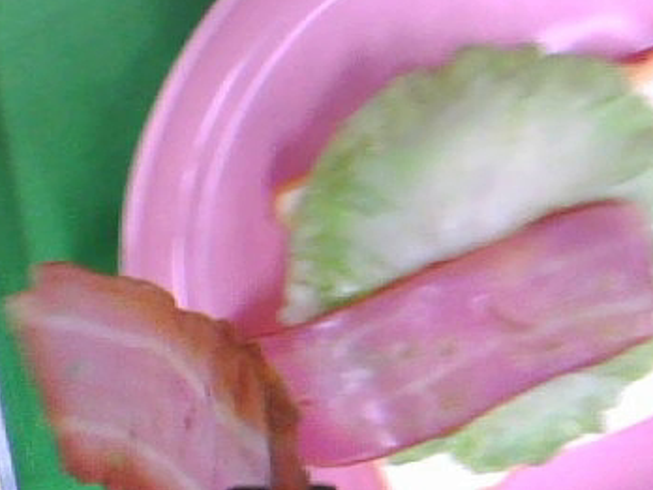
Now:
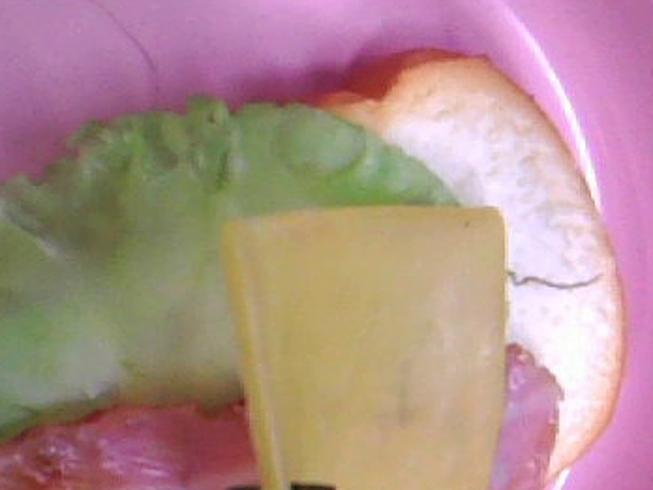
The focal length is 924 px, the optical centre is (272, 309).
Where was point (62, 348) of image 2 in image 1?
[417, 173]
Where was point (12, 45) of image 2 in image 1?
[417, 7]
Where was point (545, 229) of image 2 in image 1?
out of view
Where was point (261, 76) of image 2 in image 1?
[558, 51]
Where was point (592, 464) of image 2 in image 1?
out of view
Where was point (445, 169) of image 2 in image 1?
out of view
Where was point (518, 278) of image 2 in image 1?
out of view
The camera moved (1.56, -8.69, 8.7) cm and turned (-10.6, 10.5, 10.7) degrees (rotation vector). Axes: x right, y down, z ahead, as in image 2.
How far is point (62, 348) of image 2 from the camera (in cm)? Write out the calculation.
Match in image 1: (417, 173)
Lens distortion: small
Corrected for the turn = (417, 173) rotated by (10.6, -10.5, -10.7) degrees = (205, -16)
Disparity in y = -16 - 348 = -364 px
Pixels from centre = -16 - 309 = -325 px
Depth = (focal length × move down - pixels from centre × move ahead) / disparity = (924 × (-8.69) - (-325) × 8.7) / (-364) = (-8029.56 - (-2827.5)) / (-364) = -5202.06 / (-364) = 14.3 cm
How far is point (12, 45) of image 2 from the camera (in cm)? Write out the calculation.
Match in image 1: (417, 7)
Lens distortion: small
Corrected for the turn = (417, 7) rotated by (10.6, -10.5, -10.7) degrees = (172, -201)
Disparity in y = -201 - 45 = -246 px
Pixels from centre = -201 - 309 = -510 px
Depth = (focal length × move down - pixels from centre × move ahead) / disparity = (924 × (-8.69) - (-510) × 8.7) / (-246) = (-8029.56 - (-4437)) / (-246) = -3592.56 / (-246) = 14.6 cm
